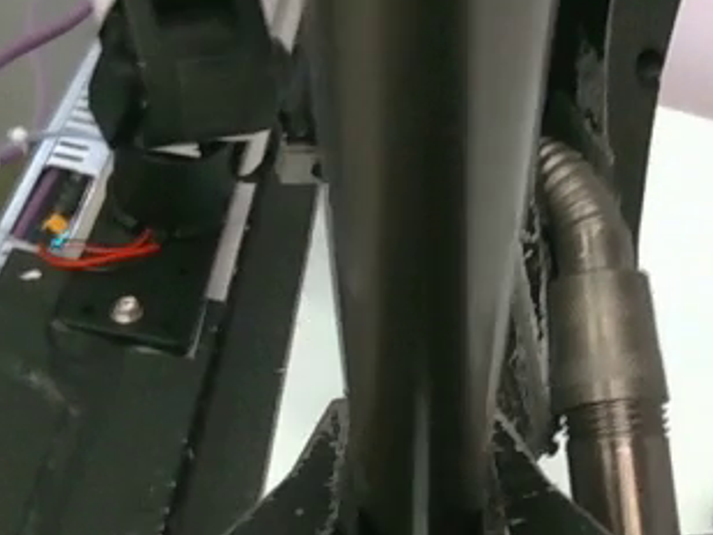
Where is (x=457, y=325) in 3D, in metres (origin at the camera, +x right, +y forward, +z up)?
(0.009, 0.078, -0.005)

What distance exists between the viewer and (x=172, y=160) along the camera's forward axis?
488mm

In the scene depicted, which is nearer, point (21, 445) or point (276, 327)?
point (21, 445)

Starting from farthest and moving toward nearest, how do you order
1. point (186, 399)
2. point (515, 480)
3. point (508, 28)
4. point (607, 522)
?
point (186, 399) > point (607, 522) > point (515, 480) > point (508, 28)

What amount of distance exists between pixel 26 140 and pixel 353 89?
21.19 inches

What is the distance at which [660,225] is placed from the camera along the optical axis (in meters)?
0.641

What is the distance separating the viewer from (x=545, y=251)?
19.4cm

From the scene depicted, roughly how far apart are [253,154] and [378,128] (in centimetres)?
52.3

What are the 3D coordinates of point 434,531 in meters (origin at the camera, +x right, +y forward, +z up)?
(0.009, 0.098, -0.029)

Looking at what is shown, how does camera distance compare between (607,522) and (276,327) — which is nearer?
(607,522)

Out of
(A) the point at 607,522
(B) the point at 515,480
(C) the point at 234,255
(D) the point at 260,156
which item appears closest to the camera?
(B) the point at 515,480

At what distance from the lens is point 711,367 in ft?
1.821

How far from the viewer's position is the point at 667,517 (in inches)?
6.66

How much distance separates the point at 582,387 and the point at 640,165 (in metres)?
0.054

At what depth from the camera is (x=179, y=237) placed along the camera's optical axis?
52.7 cm

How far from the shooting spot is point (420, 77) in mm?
62

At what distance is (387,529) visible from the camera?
0.099m

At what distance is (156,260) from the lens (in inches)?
20.20

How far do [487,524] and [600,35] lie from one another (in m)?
0.133

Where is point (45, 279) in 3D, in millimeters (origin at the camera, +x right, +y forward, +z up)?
(-163, 491, -7)

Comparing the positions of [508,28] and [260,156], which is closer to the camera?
[508,28]

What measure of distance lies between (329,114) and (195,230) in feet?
1.536

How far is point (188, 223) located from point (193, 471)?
15.0 centimetres
